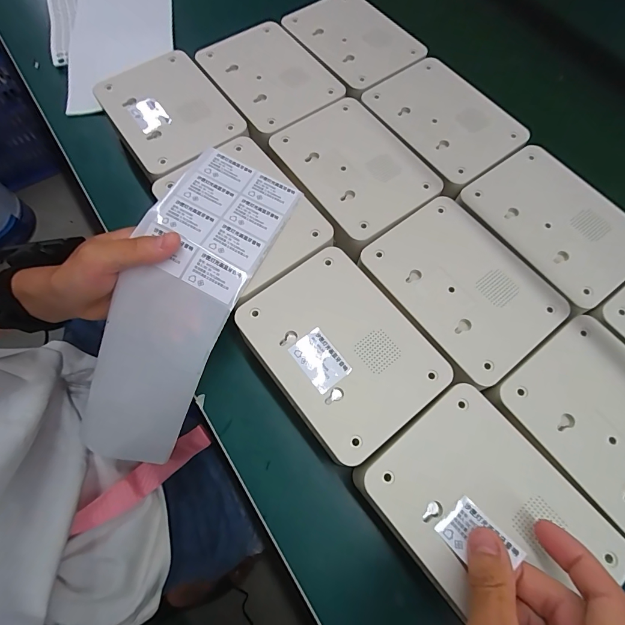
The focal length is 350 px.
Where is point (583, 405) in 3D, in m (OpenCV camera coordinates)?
(0.186, 0.064, 0.241)

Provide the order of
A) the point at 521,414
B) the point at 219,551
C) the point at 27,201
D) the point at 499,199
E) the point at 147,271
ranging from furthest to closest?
the point at 27,201, the point at 219,551, the point at 499,199, the point at 147,271, the point at 521,414

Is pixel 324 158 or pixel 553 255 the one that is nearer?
pixel 553 255

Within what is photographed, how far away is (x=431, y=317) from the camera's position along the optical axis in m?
0.263

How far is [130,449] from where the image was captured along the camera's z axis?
12.22 inches

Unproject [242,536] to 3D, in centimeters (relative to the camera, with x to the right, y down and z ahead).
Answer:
(-9.1, 29.3, 45.8)

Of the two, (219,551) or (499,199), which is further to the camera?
(219,551)

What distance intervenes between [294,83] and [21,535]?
454 millimetres

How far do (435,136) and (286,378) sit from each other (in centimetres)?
25.8

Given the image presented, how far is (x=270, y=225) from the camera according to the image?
0.288m

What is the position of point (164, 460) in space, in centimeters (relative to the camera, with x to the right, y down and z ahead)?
(-13.9, 13.8, 32.8)

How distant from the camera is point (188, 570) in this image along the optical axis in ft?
1.416

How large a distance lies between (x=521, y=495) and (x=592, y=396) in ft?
0.287

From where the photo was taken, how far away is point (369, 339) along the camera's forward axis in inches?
10.12

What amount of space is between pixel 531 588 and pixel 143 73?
511 mm

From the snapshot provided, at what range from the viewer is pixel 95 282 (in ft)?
0.853

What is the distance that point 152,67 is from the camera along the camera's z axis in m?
0.356

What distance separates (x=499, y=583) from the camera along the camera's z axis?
17.7cm

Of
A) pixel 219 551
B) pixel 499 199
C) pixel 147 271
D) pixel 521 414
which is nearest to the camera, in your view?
pixel 521 414

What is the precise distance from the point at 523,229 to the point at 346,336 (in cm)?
17.7

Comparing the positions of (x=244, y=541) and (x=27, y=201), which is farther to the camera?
(x=27, y=201)

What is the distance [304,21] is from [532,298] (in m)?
0.362

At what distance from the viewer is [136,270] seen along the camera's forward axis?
0.880 feet
